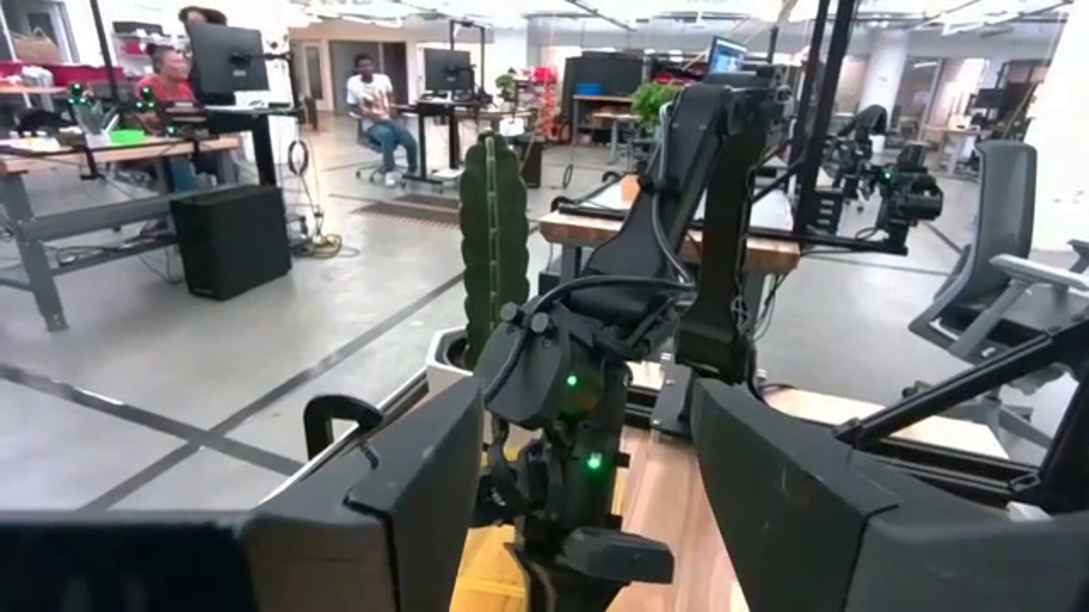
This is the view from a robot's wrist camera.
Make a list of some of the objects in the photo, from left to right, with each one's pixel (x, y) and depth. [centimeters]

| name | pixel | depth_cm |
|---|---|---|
| wooden desk | [153, 148] | 289.7 |
| black monitor | [227, 60] | 349.0 |
| black computer tower | [233, 240] | 320.3 |
| brown floor mat | [417, 215] | 515.2 |
| white plant pot | [439, 373] | 54.3 |
| black monitor | [444, 70] | 535.5 |
| green cactus | [494, 225] | 52.9 |
| green leafy plant | [506, 84] | 531.1 |
| black monitor | [724, 55] | 282.3 |
| grey office chair | [996, 298] | 182.7 |

